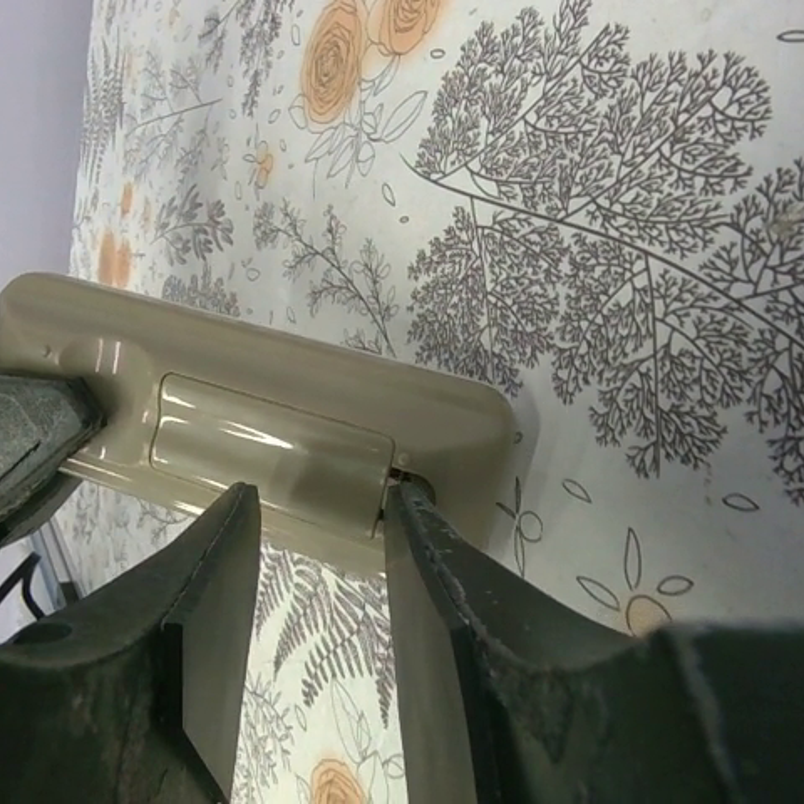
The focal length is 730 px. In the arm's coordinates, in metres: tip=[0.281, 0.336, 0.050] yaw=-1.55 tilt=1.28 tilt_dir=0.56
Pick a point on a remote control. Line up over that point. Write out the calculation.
Remote control: at (275, 427)
Spot straight below the gripper: (326, 499)
Offset right in the picture ≈ -0.007 m
Offset up in the picture ≈ 0.015 m
Picture right, in the arm's axes = (cos(yaw), sin(yaw)) = (cos(-1.55), sin(-1.55)) = (0.021, -1.000)
Picture up, in the arm's axes = (-sin(yaw), cos(yaw)) = (1.000, 0.021)
Move = offset right · picture right + offset up · picture up = -0.007 · (0.021, -1.000) + 0.015 · (1.000, 0.021) = (0.015, 0.007) m
New position = tip + move = (0.281, 0.336) + (0.015, 0.007) = (0.296, 0.343) m
Distance to move = √(0.015² + 0.007²) = 0.017 m
Already lined up (within 0.02 m)? 0.017 < 0.02, so yes
